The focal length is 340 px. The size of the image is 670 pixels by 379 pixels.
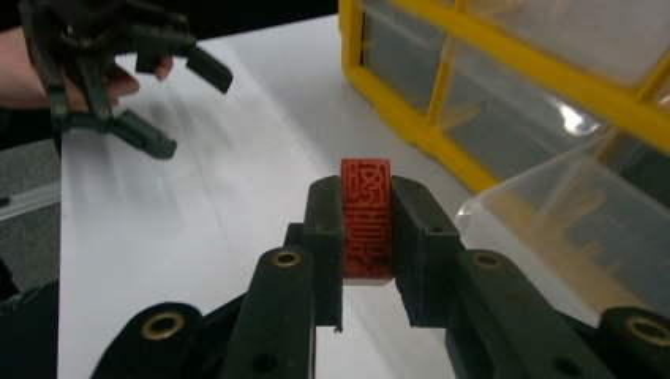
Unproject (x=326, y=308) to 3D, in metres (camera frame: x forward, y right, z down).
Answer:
(0.076, -0.002, 0.026)

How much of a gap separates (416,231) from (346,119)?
282 millimetres

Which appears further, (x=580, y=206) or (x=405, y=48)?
(x=405, y=48)

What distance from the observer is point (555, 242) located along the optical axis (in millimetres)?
197

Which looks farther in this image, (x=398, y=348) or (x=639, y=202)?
(x=398, y=348)

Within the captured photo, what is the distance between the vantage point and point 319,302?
0.248 feet

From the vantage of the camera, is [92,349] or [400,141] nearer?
[92,349]

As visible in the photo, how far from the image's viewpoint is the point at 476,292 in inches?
2.43

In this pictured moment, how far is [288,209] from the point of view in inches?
10.57

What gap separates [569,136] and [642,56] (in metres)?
0.046

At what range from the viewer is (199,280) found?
22.7 centimetres

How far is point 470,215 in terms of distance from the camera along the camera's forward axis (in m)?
0.139

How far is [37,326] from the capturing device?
30.2 cm

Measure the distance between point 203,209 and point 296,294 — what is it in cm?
22.9

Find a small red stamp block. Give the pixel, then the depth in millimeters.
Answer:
(365,217), 95 millimeters

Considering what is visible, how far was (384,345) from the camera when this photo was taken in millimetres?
200

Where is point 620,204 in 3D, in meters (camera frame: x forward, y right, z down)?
(0.153, 0.128, 0.007)

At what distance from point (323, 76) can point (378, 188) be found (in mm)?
328
